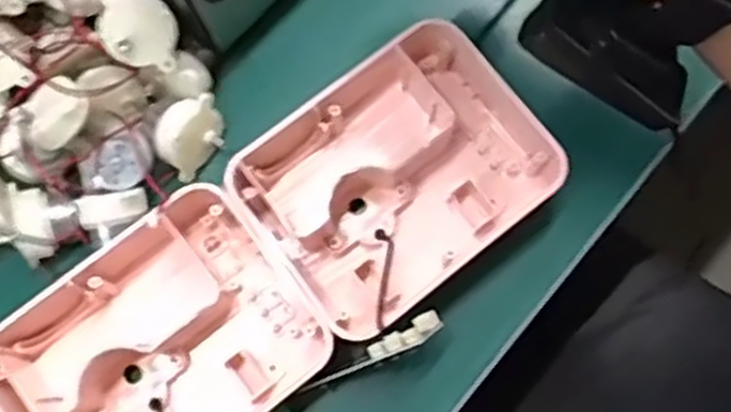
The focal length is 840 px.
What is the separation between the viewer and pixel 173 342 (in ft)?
1.255

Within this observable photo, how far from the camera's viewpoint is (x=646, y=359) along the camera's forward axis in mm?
515

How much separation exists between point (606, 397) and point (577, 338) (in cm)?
4.1

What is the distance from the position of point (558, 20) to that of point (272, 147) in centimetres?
13.8

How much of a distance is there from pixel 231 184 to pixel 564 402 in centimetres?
26.7

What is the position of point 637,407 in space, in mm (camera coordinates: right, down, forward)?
(163, 121, 501)

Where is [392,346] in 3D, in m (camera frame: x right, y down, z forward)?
(0.011, 0.058, 0.351)

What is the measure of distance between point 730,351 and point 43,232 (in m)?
0.406

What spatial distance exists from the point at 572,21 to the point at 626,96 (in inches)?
1.58

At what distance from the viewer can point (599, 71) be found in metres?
0.328

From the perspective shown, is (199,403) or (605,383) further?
(605,383)

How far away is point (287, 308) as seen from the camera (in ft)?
1.284

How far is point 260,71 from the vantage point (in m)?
0.434

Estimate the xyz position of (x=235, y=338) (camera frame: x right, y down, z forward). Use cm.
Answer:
(-6.0, 6.2, 39.4)

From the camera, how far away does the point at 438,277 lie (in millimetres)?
390

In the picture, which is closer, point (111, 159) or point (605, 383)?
point (111, 159)

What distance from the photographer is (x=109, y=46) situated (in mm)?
373

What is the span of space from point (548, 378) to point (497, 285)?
0.149 meters

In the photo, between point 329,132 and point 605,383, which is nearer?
point 329,132

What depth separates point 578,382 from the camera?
51.6 cm

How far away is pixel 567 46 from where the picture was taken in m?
0.325
